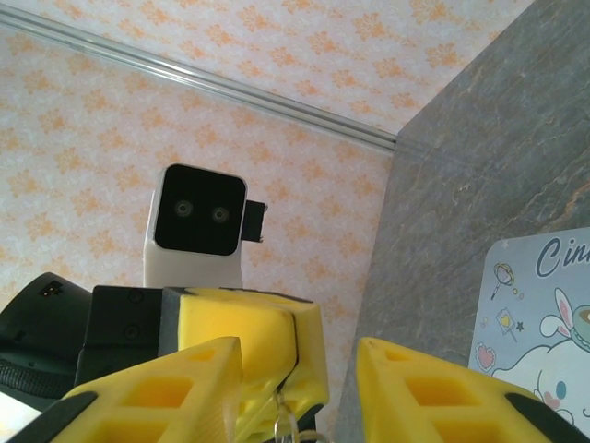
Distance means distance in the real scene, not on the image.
* **spatial distance the spot at 378,244 to the spot at 371,162:** 22.5 centimeters
* **the spot at 198,62 distance from viewpoint:** 76.1 centimeters
* **Euclidean the spot at 487,201–the spot at 291,95:** 51.6 centimeters
* **farther object (the spot at 252,285 | the spot at 487,201):** the spot at 252,285
